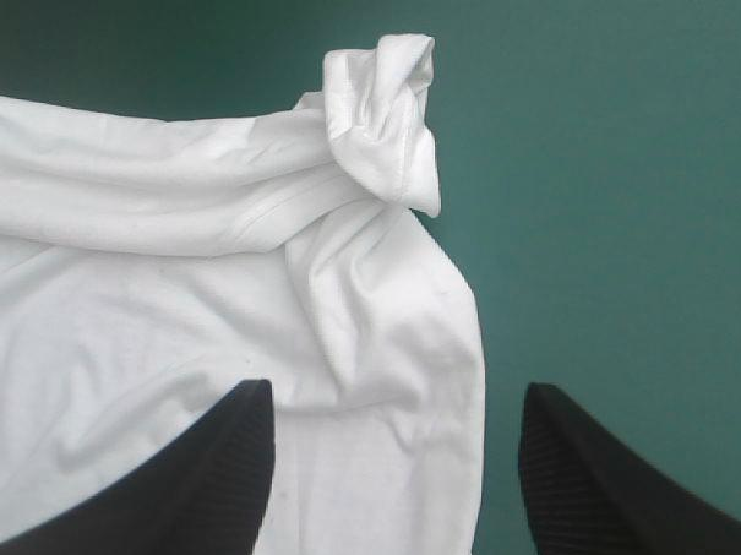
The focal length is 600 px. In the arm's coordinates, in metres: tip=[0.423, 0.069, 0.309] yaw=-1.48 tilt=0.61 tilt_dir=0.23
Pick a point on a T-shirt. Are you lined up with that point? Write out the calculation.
T-shirt: at (186, 257)
Where the gripper would land if lowered straight down: (427, 419)
Error right in the image ≈ -0.148 m
Error up in the image ≈ 0.094 m
Image right, in the arm's axes = (cos(yaw), sin(yaw)) = (cos(-1.48), sin(-1.48)) = (0.091, -0.996)
Image up, in the arm's axes = (-sin(yaw), cos(yaw)) = (0.996, 0.091)
Move = error right * image right + error up * image up = -0.148 * (0.091, -0.996) + 0.094 * (0.996, 0.091) = (0.080, 0.156) m
Goal = tip + move = (0.423, 0.069) + (0.080, 0.156) = (0.503, 0.225) m
Length of the move = sqrt(0.080^2 + 0.156^2) = 0.175 m
Lined up (within 0.02 m)? 0.175 >= 0.02, so no
